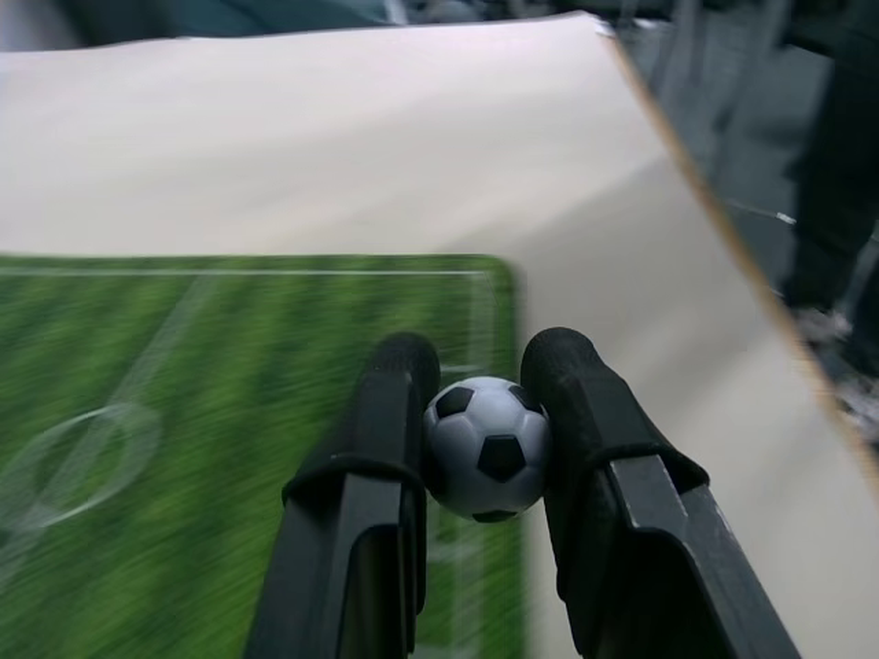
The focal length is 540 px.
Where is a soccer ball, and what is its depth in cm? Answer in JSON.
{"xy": [486, 429], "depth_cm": 7.8}
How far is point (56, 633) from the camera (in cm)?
11.9
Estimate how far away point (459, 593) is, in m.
0.118
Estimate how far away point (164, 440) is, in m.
0.163
